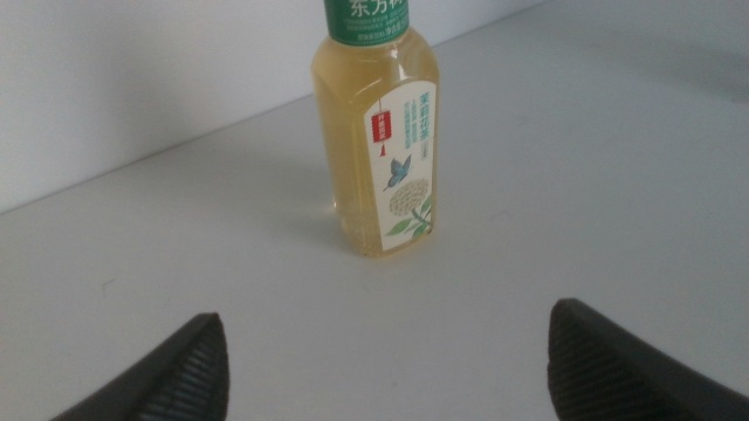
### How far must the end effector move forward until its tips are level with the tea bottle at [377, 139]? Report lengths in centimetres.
About 17.6 cm along the axis.

